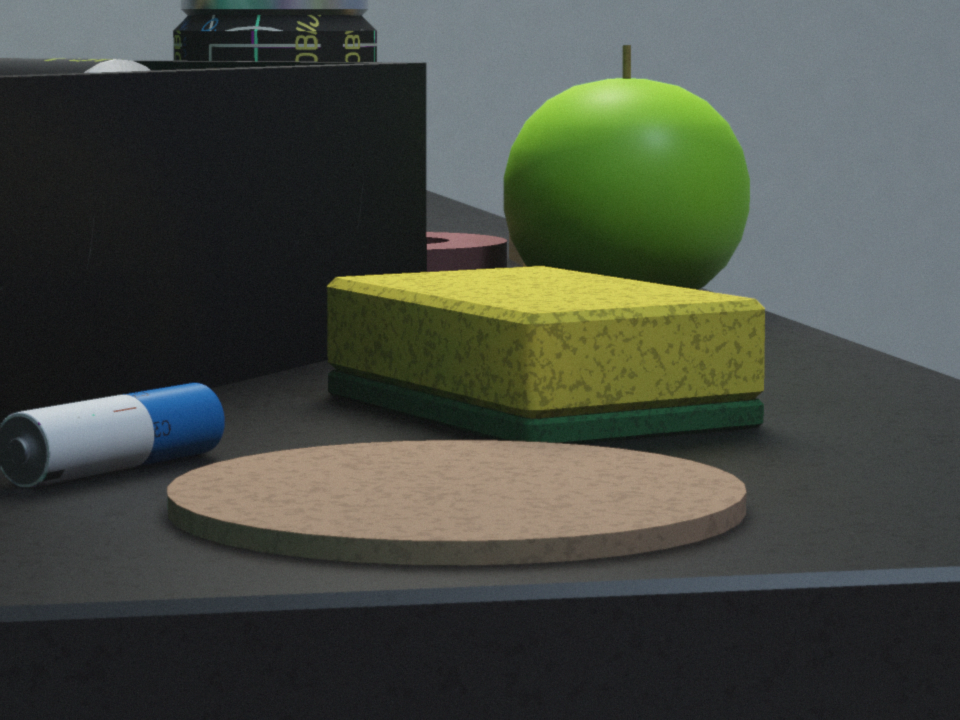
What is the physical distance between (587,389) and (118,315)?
0.114 m

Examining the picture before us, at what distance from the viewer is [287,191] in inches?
26.25

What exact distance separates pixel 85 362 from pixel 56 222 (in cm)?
3.3

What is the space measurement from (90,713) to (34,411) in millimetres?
110

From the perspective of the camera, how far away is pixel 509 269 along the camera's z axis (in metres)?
0.642

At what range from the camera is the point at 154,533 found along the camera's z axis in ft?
1.505

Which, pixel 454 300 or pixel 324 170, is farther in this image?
pixel 324 170

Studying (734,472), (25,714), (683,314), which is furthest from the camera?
(683,314)

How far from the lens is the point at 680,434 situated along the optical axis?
0.566m

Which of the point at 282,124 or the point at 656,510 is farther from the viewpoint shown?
the point at 282,124

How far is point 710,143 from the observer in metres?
0.788

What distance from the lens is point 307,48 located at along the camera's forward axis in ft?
2.830

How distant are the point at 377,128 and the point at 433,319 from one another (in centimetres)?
14.2

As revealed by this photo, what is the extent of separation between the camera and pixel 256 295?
655mm

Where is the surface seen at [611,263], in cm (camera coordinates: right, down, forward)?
(3.8, -2.8, 78.4)

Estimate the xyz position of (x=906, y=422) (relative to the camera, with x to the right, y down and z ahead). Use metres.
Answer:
(0.093, 0.014, 0.584)

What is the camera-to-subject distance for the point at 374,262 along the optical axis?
2.336 ft
